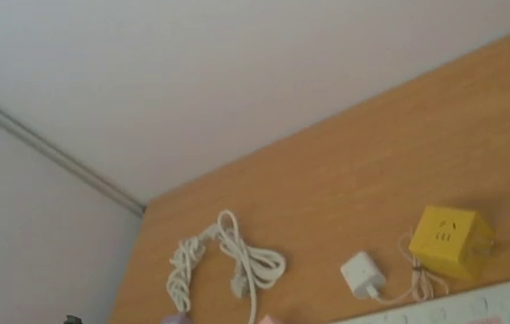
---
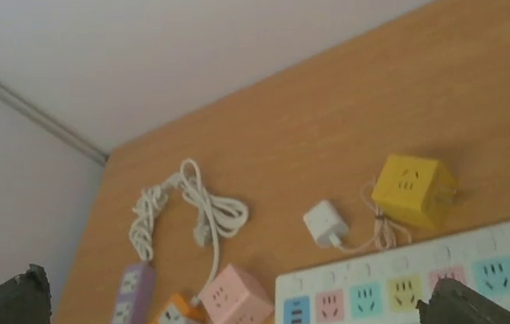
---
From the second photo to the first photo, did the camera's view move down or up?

Up

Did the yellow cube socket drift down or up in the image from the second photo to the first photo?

Down

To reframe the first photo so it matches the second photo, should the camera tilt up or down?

Down

